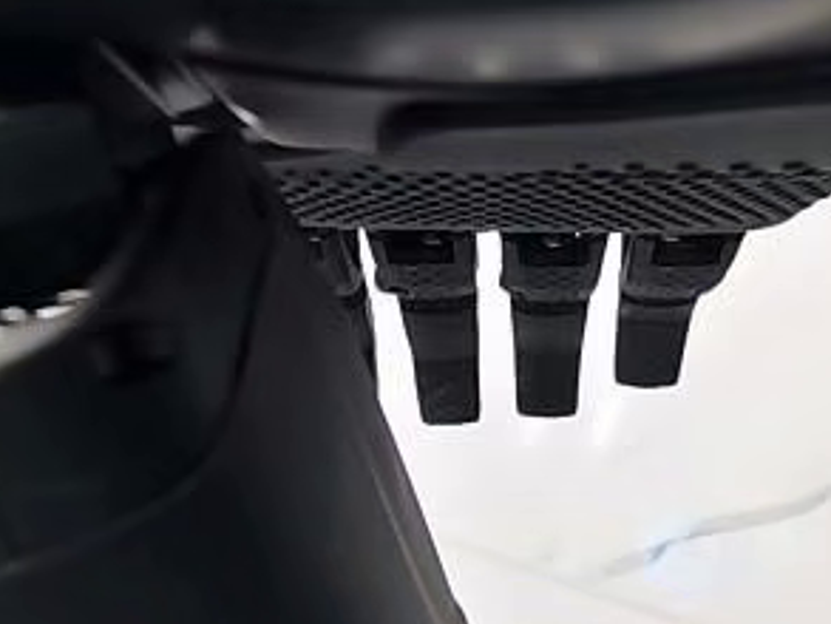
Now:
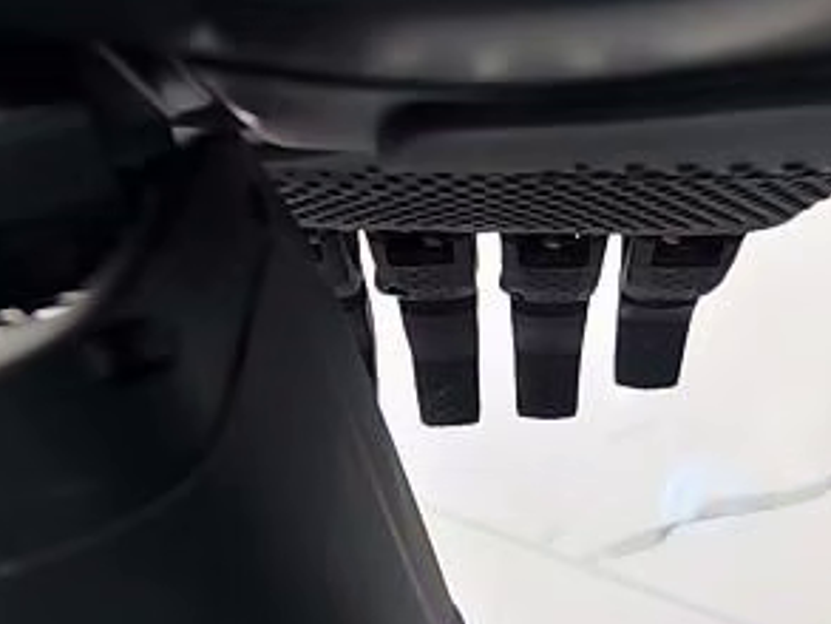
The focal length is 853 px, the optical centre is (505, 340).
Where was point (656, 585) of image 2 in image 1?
[654, 604]
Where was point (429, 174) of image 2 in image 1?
on the gripper
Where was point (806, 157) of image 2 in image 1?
on the gripper
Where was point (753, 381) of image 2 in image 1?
[743, 399]
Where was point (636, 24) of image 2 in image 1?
on the gripper
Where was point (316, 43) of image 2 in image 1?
on the gripper
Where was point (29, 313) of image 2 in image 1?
on the gripper
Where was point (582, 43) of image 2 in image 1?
on the gripper
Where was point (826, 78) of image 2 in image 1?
on the gripper
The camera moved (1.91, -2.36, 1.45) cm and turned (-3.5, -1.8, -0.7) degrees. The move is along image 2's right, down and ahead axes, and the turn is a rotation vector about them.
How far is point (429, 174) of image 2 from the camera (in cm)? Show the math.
Same point in image 1: it moves with the camera, so can't triangulate
Estimated depth ≈ 8.3 cm
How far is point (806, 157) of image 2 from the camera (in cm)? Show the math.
Same point in image 1: it moves with the camera, so can't triangulate
Estimated depth ≈ 8.2 cm
